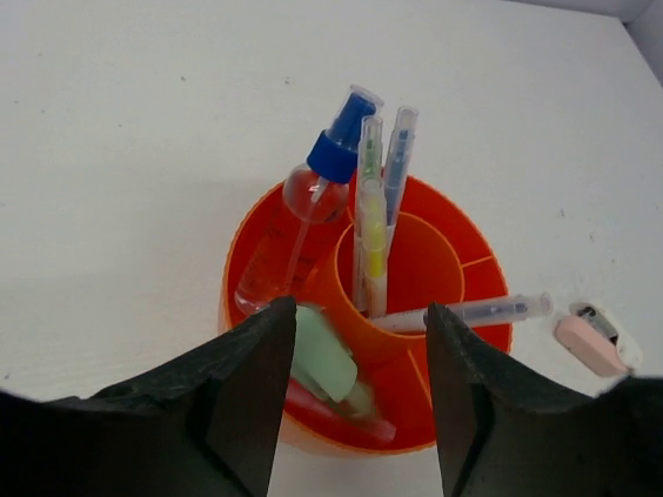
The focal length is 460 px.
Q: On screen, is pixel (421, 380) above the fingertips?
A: No.
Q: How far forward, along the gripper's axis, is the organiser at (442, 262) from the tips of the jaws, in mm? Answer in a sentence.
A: In the gripper's forward direction, the gap from the tips to the organiser at (442, 262) measures 61 mm.
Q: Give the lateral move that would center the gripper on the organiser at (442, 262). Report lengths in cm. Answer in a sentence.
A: The left/right displacement of the organiser at (442, 262) relative to the tool tip is 3.8 cm right.
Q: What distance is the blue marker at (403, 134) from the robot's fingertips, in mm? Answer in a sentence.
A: The blue marker at (403, 134) sits 75 mm from the gripper's fingertips.
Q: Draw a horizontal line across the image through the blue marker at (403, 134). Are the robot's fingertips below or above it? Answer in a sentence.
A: In the image, the robot's fingertips are below the blue marker at (403, 134).
